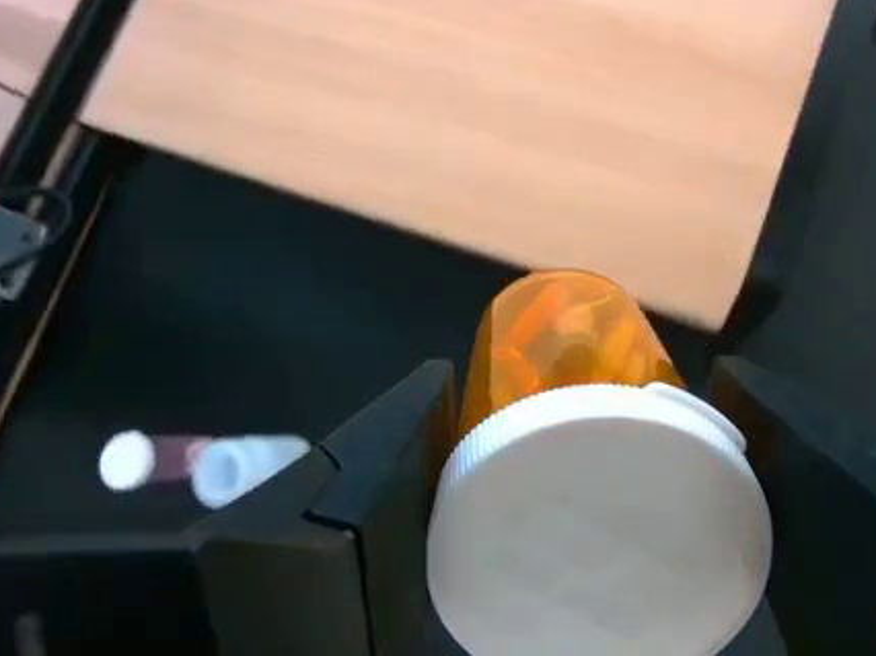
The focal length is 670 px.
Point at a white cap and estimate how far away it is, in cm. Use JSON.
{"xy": [126, 461], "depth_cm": 32.4}
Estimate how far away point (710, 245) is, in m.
0.303
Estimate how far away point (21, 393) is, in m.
0.421
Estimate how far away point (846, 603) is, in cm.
7.0
